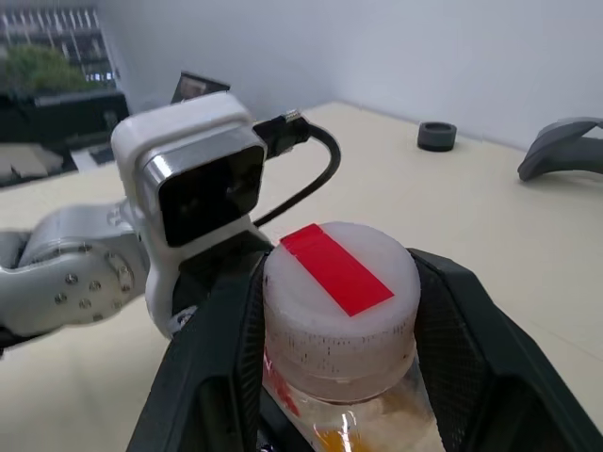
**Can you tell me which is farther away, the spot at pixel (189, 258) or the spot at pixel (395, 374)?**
the spot at pixel (189, 258)

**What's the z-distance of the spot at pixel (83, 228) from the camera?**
approximately 0.205 m

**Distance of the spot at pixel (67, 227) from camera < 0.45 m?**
yes

